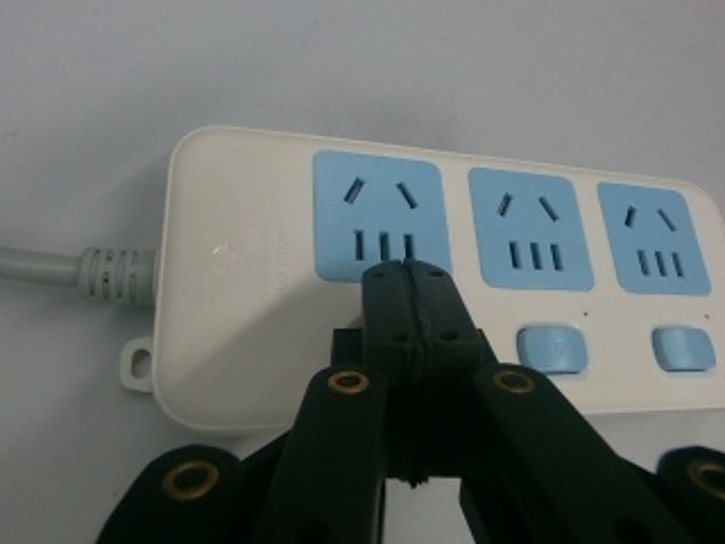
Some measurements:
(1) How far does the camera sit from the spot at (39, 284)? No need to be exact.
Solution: 11 centimeters
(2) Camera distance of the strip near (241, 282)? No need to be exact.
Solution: 11 centimeters
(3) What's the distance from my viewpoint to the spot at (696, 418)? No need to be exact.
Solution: 17 centimeters
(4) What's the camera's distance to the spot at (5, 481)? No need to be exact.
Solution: 11 centimeters
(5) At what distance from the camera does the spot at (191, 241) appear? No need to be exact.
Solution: 11 centimeters
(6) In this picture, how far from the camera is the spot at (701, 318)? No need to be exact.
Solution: 14 centimeters
